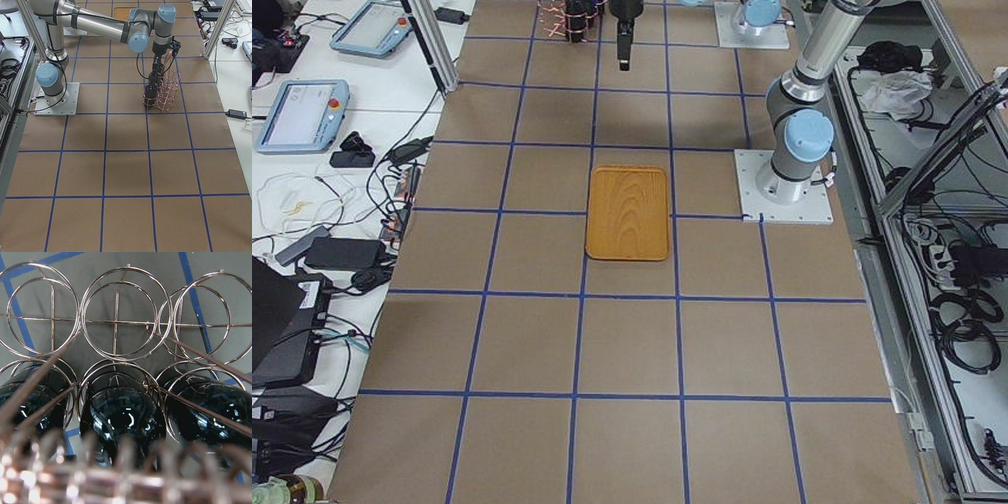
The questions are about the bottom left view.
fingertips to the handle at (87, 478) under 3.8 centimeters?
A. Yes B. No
B
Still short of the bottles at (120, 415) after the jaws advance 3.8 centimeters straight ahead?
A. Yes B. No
B
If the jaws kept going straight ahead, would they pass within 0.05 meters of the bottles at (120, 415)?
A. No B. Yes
B
